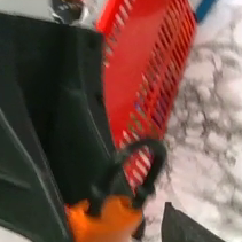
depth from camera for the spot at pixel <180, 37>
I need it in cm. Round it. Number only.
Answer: 73
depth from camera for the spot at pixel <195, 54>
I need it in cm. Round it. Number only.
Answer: 77
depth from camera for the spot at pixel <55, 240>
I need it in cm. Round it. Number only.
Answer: 19
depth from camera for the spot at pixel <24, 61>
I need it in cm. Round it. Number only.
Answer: 24
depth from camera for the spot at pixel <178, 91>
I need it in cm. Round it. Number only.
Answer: 74
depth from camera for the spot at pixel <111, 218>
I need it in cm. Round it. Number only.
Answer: 20
